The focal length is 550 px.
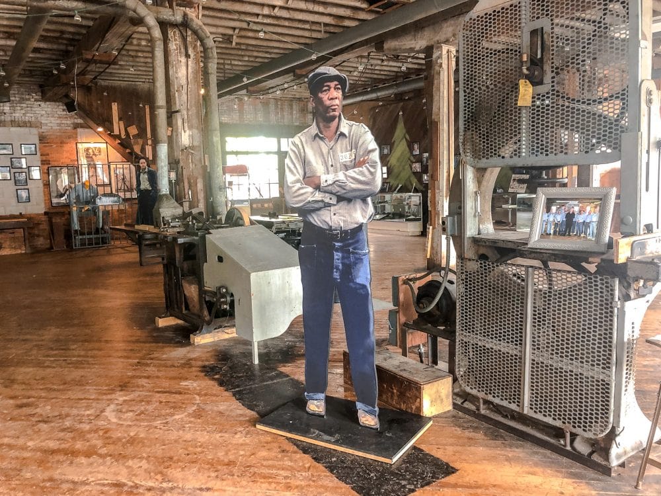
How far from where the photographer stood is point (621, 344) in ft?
7.84

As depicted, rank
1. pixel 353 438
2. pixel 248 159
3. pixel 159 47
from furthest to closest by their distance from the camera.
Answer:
pixel 248 159
pixel 159 47
pixel 353 438

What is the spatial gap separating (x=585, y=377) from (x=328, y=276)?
132 centimetres

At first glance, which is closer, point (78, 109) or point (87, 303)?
point (87, 303)

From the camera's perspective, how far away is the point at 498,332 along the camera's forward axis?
2.93 metres

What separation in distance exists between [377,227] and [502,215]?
5749mm

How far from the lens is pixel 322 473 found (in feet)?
8.33

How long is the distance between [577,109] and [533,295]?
2.97 ft

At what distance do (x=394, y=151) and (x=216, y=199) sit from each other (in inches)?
339

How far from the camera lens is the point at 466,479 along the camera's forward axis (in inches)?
96.5

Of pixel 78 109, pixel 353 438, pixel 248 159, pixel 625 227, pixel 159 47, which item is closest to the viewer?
pixel 625 227

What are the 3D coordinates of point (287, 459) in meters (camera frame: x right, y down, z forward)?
(-0.21, 1.03, 2.67)

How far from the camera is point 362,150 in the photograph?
278 centimetres

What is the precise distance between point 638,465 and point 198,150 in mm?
4908

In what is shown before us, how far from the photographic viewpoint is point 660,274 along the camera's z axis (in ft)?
7.27

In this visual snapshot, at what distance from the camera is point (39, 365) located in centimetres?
423

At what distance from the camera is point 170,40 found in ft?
19.1

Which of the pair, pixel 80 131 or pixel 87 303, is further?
pixel 80 131

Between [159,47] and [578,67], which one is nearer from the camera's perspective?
[578,67]

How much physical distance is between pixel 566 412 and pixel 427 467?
2.36 ft

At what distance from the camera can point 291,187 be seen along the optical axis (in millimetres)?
2836

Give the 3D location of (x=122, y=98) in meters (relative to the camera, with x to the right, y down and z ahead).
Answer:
(-4.77, -3.42, 12.59)

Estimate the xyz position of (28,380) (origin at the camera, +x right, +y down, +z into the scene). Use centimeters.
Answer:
(-215, 94, 391)
